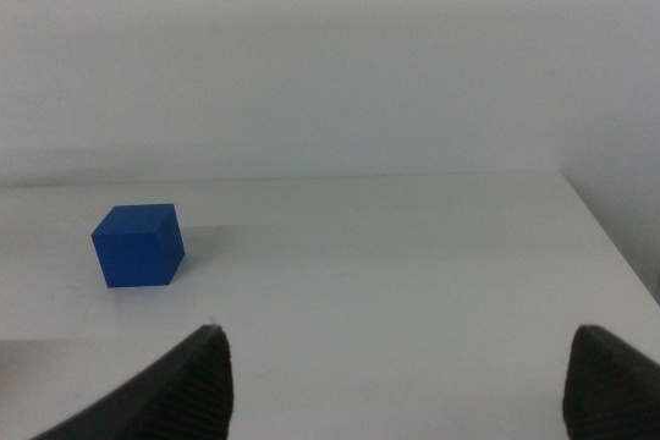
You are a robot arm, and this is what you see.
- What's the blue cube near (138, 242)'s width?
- approximately 7.0 centimeters
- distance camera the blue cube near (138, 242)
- approximately 43.3 centimeters
